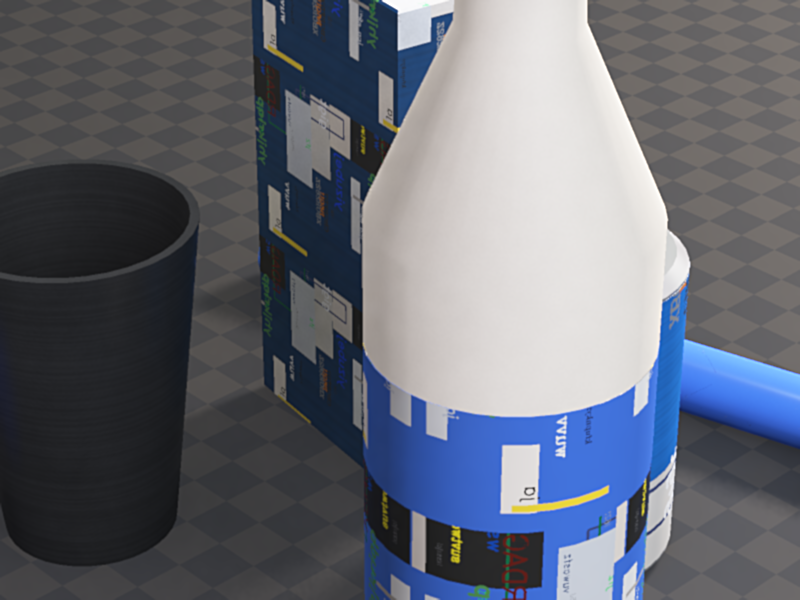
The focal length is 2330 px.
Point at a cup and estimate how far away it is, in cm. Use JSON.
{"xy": [93, 356], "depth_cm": 71.2}
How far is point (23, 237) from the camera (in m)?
0.77
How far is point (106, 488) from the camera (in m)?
0.74
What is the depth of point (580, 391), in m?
0.57
